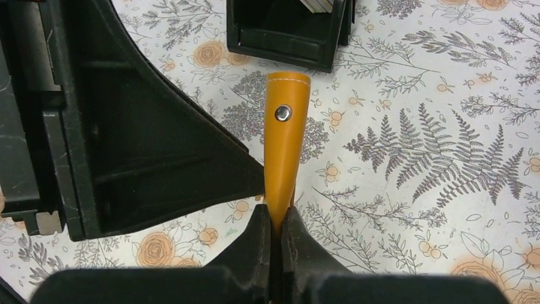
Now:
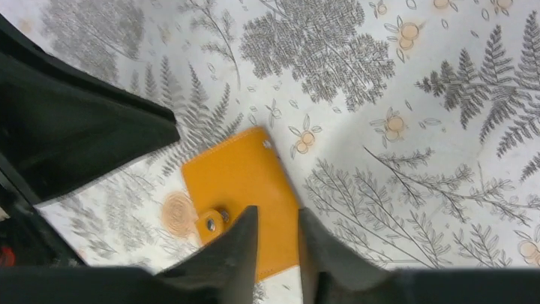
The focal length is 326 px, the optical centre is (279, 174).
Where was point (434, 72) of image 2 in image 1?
[353, 139]
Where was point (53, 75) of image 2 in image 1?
moved
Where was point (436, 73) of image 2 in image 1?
[355, 140]
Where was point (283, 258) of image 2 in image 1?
hidden
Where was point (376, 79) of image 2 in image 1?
[318, 143]
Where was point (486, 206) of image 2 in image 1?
[395, 220]
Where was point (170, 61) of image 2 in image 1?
hidden
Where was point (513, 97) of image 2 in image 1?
[400, 153]
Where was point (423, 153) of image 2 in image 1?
[352, 189]
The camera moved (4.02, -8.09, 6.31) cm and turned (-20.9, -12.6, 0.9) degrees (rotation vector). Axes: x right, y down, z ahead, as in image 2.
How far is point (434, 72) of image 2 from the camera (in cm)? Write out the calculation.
Match in image 1: (353, 139)
Lens distortion: small
Without the rotation = (353, 139) rotated by (20.9, 12.6, -0.9) degrees = (448, -4)
Shift in y = -4 - 72 = -76 px
Pixels from centre = -4 - 174 = -178 px
Depth = (focal length × move down - pixels from centre × move ahead) / shift = (326 × (-8.09) - (-178) × 6.31) / (-76) = (-2637.34 - (-1123.18)) / (-76) = -1514.16 / (-76) = 19.9 cm
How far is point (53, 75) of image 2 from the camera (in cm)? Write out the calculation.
Match in image 1: it moved, so can't triangulate
Depth ≈ 16.4 cm
